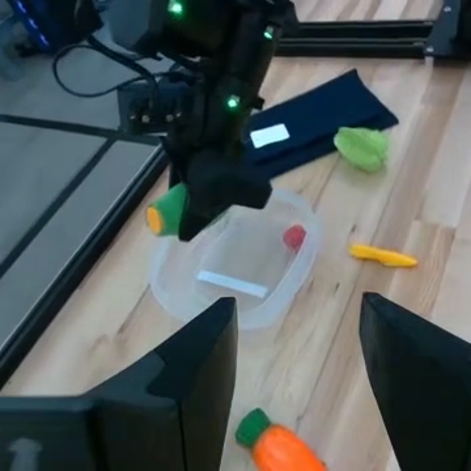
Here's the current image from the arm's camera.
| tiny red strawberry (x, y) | (295,236) |
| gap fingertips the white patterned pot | Not in the image. |
